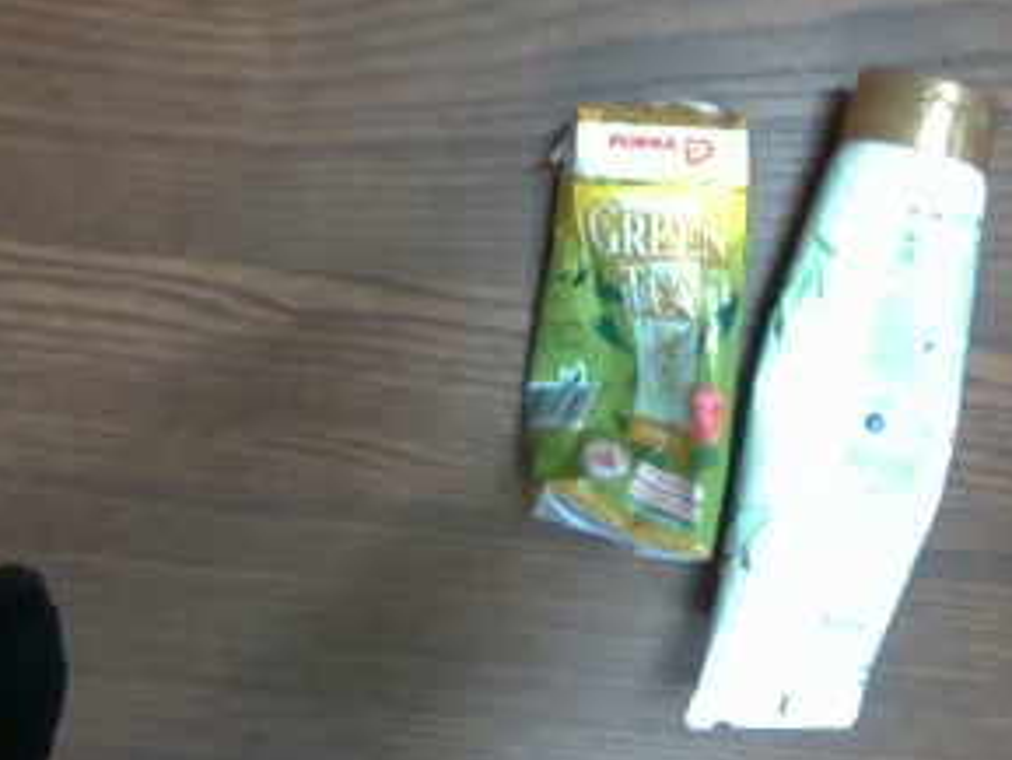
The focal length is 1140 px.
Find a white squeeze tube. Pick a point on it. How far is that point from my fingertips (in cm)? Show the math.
Where the fingertips would meet: at (626, 635), depth: about 9.5 cm
White squeeze tube: at (863, 362), depth: about 35.0 cm
Ahead = object depth - fingertip depth = 35.0 - 9.5 = 25.5 cm
Right of the fingertips: about 7.0 cm
Down from the fingertips: about 0.6 cm
Straight-line distance = sqrt(ahead^2 + right^2 + down^2) = sqrt(25.5^2 + 7.0^2 + 0.6^2) = 26.5 cm
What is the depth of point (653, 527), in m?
0.328
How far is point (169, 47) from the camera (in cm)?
37.6
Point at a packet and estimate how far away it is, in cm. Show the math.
Location: (639, 330)
Edges: (613, 542), (665, 107)
Apparent size = sqrt((665 - 613)^2 + (542 - 107)^2) = 438 px
True size: about 13.0 cm
Depth = focal length * true size / apparent size = 1140 * 13.0 / 438 = 33.8 cm
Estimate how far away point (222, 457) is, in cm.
36.7
